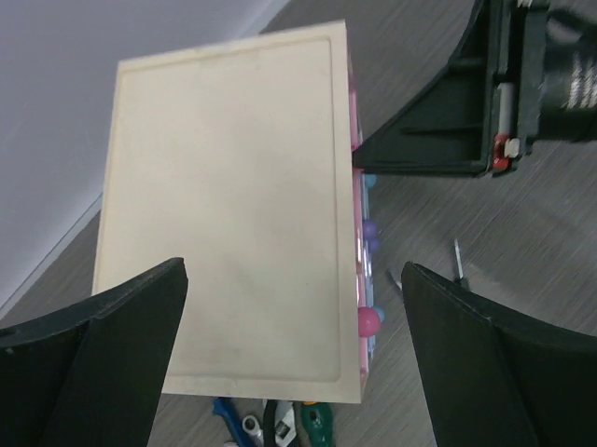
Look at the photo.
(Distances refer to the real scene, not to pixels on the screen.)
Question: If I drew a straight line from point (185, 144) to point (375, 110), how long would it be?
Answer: 306 mm.

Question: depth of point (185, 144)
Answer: 240 mm.

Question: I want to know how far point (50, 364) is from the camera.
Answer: 67 mm.

